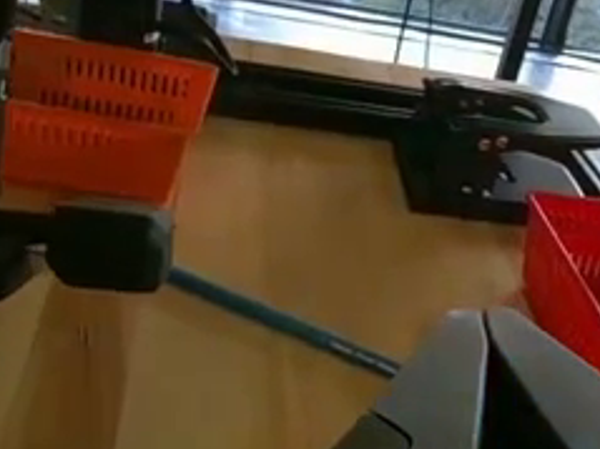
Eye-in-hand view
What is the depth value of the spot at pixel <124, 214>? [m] 0.314 m.
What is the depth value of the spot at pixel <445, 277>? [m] 0.486 m.
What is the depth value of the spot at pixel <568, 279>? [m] 0.416 m.
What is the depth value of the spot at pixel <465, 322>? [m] 0.099 m.
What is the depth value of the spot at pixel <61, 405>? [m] 0.355 m.
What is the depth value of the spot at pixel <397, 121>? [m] 0.641 m.
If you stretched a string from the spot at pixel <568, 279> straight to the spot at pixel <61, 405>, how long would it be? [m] 0.250 m.
